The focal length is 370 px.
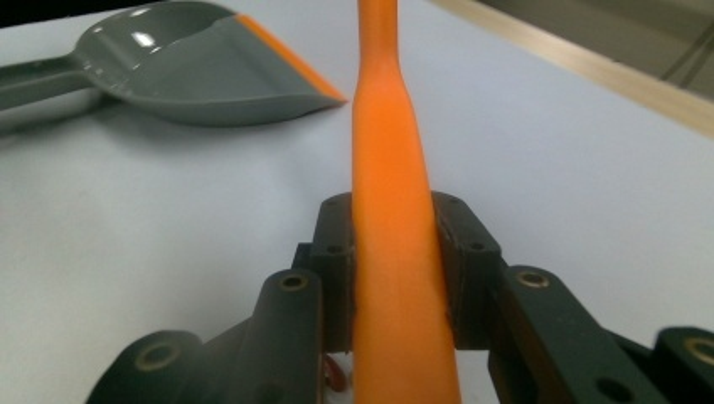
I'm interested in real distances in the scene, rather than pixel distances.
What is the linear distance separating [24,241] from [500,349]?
0.742ft

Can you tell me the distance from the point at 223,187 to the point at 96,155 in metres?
0.088

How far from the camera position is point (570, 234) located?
0.195 meters

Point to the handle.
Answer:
[391, 169]

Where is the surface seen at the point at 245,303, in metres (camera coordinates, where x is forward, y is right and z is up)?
(0.164, -0.050, -0.046)

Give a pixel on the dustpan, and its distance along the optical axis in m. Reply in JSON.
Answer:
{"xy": [186, 69], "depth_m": 0.292}

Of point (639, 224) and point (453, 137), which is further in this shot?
point (453, 137)

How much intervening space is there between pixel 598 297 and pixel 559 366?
5.98 inches

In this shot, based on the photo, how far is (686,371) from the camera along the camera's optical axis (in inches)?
2.02

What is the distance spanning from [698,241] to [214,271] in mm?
251

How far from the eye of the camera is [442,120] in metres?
0.260

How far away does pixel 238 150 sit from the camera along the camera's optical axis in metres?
0.233

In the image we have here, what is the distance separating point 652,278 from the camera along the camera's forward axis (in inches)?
7.02

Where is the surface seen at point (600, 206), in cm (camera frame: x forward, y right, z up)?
(21.0, 14.1, -0.3)

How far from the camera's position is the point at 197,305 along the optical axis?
0.163 metres

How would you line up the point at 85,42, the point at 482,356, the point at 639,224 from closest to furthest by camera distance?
1. the point at 482,356
2. the point at 639,224
3. the point at 85,42

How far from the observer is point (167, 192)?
0.207 m

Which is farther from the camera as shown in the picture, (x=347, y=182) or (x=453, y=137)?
(x=453, y=137)

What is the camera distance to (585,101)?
0.281 meters
